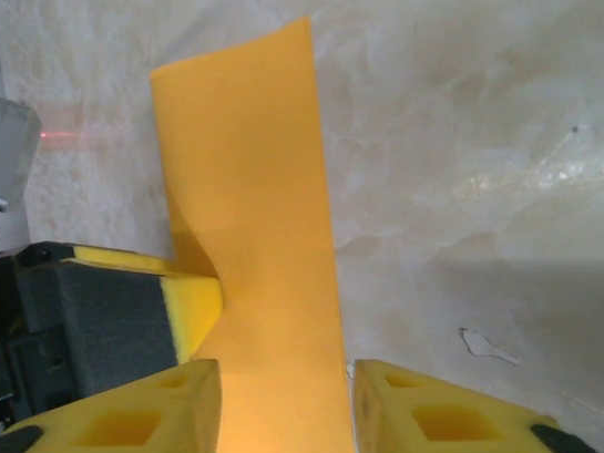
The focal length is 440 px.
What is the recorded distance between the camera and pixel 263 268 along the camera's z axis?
18.9 cm

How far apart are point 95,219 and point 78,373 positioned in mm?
241

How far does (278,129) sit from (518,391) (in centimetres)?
11.5

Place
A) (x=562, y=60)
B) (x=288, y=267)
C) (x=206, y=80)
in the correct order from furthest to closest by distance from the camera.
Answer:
(x=206, y=80)
(x=288, y=267)
(x=562, y=60)

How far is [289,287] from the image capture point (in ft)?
0.582

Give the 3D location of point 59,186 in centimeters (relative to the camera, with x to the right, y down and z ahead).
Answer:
(-25.2, -4.1, 44.0)

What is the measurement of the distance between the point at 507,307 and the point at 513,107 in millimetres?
49

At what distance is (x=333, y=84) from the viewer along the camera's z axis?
0.143m

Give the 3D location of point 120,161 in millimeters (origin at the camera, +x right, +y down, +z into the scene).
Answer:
(-127, -46, 299)

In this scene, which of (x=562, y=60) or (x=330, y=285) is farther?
(x=330, y=285)

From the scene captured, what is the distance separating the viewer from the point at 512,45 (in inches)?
3.98

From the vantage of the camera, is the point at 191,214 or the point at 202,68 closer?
the point at 202,68

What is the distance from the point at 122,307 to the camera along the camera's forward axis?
0.152 metres

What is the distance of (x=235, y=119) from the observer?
0.614ft

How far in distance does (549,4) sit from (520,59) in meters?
0.012

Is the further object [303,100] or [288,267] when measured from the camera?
[288,267]

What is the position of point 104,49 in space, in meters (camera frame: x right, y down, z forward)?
(-0.135, -0.121, 0.288)

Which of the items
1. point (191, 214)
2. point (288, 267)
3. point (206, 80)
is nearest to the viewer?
point (288, 267)

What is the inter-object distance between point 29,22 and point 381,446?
0.532m

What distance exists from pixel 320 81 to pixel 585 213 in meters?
0.088

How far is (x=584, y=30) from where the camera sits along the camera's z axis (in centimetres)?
9.1

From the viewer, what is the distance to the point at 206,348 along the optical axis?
0.242 m

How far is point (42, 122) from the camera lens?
0.453 m
